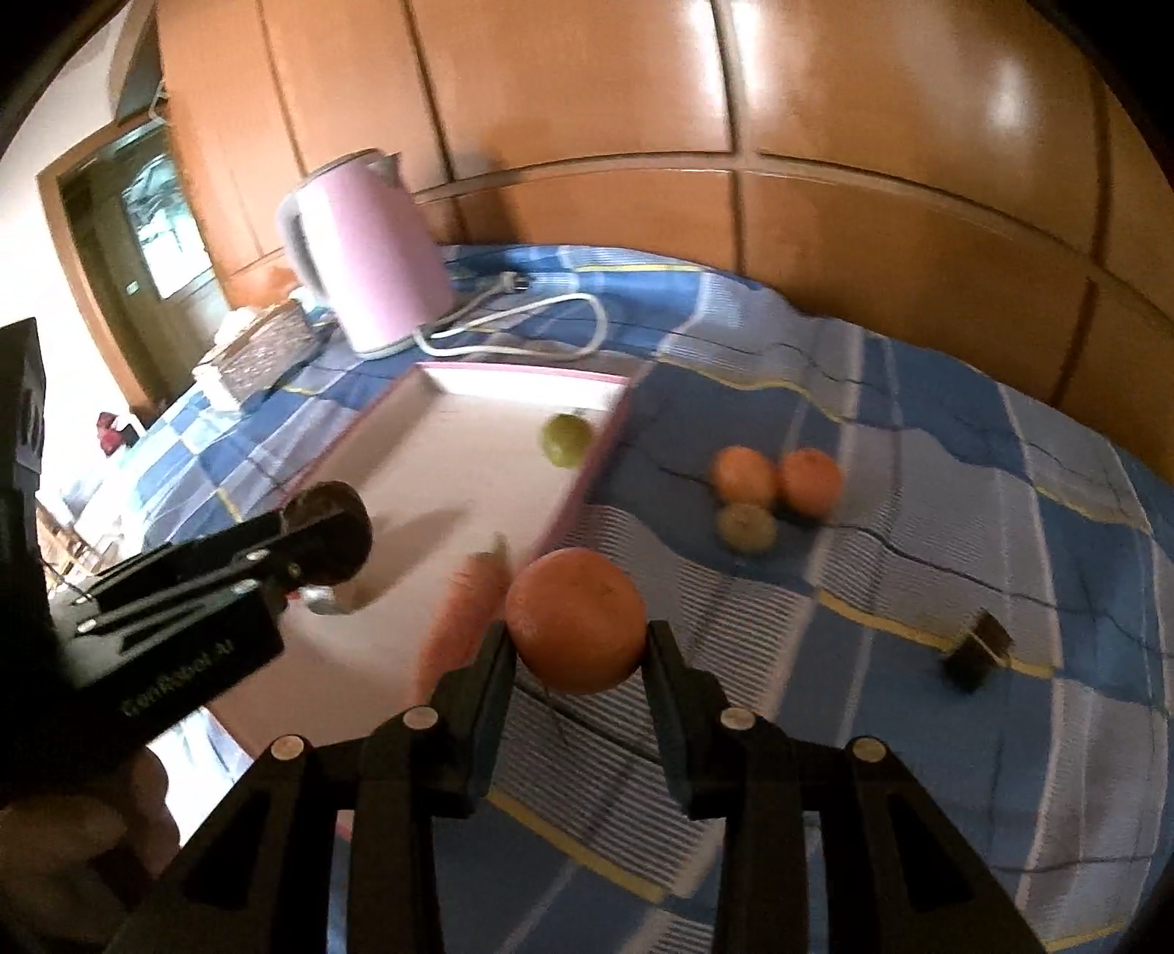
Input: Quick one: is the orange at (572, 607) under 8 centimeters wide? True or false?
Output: true
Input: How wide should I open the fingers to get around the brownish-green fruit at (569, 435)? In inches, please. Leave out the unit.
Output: 1.2
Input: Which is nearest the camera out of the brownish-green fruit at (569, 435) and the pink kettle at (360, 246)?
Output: brownish-green fruit
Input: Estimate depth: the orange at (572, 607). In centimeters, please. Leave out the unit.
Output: 10.8
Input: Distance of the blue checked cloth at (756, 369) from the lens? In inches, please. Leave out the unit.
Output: 12.7
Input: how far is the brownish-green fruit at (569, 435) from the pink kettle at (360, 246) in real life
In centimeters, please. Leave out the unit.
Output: 34.6
